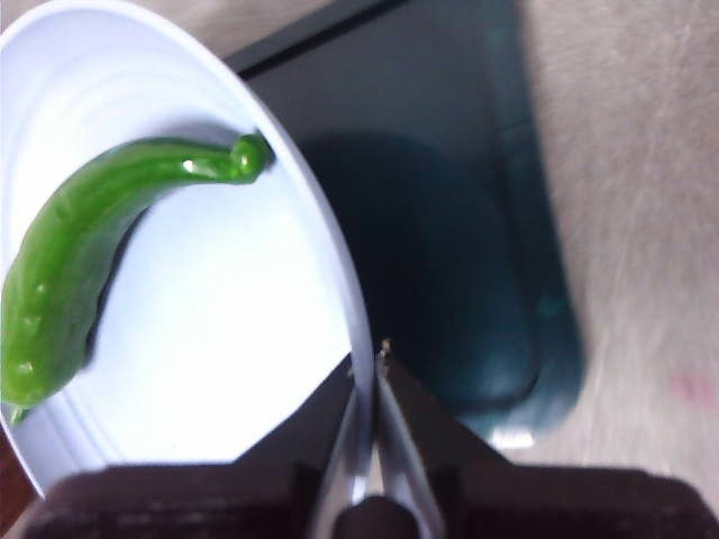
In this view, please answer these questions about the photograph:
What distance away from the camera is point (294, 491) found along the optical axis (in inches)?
2.37

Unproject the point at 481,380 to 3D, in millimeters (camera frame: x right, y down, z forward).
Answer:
(38, 38, 169)

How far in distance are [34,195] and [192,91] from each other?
92 mm

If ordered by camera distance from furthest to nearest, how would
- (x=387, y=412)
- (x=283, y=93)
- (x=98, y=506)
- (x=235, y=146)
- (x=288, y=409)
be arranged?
(x=283, y=93) → (x=288, y=409) → (x=235, y=146) → (x=387, y=412) → (x=98, y=506)

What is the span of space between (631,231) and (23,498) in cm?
32.1

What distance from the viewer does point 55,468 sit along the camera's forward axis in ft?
0.689

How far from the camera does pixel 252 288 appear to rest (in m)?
0.162

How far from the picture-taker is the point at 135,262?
7.40 inches

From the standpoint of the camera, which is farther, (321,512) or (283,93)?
(283,93)

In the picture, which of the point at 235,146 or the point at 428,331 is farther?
the point at 428,331

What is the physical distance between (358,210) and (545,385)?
0.294ft

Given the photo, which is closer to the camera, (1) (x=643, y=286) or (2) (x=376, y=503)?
(2) (x=376, y=503)

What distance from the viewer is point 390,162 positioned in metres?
0.186

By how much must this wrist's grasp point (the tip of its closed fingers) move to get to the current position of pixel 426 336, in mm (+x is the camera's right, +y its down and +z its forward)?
(21, -2, 46)

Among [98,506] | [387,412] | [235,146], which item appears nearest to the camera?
[98,506]

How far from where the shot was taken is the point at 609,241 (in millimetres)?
155

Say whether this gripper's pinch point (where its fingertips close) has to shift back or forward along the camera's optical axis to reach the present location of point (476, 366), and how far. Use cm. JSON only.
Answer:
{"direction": "forward", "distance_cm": 3.6}

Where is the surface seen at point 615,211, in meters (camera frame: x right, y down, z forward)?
(0.075, -0.017, 0.154)

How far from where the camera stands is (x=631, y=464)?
0.152 meters

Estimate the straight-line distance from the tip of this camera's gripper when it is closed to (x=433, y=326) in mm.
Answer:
50

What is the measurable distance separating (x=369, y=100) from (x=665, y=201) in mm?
105

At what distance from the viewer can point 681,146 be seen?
0.147 m

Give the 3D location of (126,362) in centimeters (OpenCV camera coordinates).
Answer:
(-9.5, 3.7, 19.9)

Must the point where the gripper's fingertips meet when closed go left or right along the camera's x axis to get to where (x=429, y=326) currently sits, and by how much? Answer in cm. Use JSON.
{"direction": "right", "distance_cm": 2.2}

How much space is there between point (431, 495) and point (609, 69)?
141 millimetres

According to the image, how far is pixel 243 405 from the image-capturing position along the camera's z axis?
0.173 meters

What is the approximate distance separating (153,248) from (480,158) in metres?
0.119
